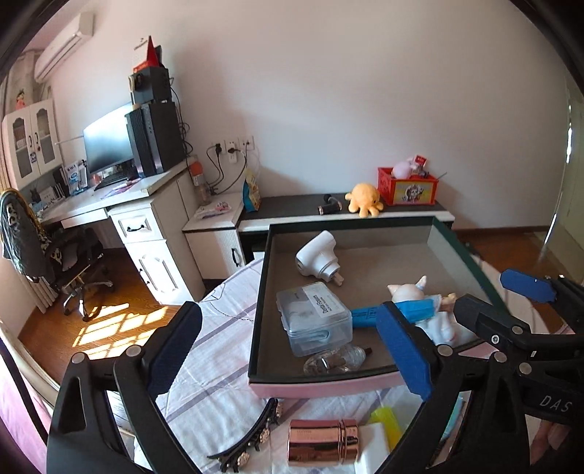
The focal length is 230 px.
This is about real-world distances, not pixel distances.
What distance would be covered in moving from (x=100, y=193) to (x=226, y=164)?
809mm

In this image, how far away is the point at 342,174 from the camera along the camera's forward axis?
1.292 m

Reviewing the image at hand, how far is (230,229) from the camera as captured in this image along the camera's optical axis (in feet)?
3.471

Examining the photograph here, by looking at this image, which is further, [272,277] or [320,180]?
[320,180]

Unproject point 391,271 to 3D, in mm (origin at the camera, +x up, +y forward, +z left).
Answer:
(-47, 306, -154)

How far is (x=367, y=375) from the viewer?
0.147 metres

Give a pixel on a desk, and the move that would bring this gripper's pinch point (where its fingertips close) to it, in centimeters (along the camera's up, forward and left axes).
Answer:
(146, 204), offset (18.6, 68.8, 60.0)

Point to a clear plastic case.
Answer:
(314, 317)

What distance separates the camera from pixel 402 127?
3.624 ft

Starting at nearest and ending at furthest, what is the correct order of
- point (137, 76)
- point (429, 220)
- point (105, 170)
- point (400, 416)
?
1. point (400, 416)
2. point (429, 220)
3. point (137, 76)
4. point (105, 170)

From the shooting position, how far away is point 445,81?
88.8cm

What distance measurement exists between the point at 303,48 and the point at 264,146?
638 millimetres

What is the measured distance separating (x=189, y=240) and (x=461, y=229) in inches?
78.91

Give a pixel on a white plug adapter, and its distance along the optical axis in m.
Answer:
(318,259), 0.288 m

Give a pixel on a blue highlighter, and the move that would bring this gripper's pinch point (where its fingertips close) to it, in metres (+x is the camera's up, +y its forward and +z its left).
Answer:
(365,315), offset (-0.047, 0.092, -0.085)

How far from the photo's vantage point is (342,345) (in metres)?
0.192

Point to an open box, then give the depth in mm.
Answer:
(321, 387), 155 mm

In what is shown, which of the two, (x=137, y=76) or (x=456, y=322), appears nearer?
(x=456, y=322)

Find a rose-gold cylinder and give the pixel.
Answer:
(323, 447)

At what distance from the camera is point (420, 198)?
1.122 metres

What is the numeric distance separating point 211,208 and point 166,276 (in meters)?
0.454

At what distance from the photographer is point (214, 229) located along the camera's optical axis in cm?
106.2

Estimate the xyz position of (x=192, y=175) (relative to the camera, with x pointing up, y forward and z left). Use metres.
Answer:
(0.369, 1.169, 0.538)
